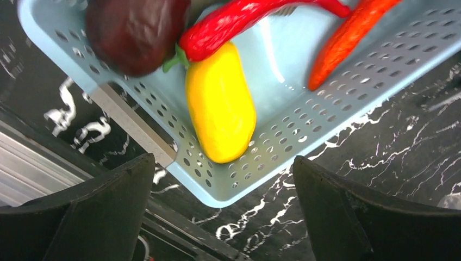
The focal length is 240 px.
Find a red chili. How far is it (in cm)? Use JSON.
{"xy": [231, 19], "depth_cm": 17.7}
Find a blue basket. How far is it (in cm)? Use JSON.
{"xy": [413, 39], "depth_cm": 19.5}
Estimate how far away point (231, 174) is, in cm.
23.5
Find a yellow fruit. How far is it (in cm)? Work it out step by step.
Pixel: (218, 96)
Opposite edges: (190, 113), (250, 95)
Apparent size = √((250 − 190)² + (113 − 95)²) = 63 px
True size ≈ 5.8 cm
Distance = focal length × true size / apparent size = 240 × 5.8 / 63 = 22.1 cm
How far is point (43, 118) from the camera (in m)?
0.26
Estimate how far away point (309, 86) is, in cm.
24.4
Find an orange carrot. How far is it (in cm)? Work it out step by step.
Pixel: (340, 49)
Opposite edges: (338, 28), (356, 45)
Apparent size = √((356 − 338)² + (45 − 28)²) = 25 px
True size ≈ 2.3 cm
Distance = focal length × true size / apparent size = 240 × 2.3 / 25 = 22.1 cm
